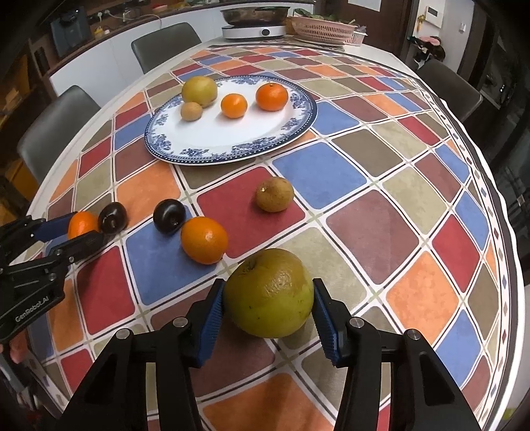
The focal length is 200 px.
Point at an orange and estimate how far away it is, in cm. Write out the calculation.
Position in the image: (203, 238)
Edge pixels: (191, 258), (215, 220)
Apparent span = √((215 − 191)² + (258 − 220)²) = 45 px
Real span ≈ 2.9 cm
Distance from the camera = focal length × real span ÷ apparent span = 200 × 2.9 ÷ 45 = 12.9 cm
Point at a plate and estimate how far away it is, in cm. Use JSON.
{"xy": [214, 140], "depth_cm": 19.7}
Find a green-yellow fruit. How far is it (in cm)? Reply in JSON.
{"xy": [267, 295], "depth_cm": 8.7}
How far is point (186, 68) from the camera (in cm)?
35.7
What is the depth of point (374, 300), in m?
0.125
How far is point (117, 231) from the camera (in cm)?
14.5
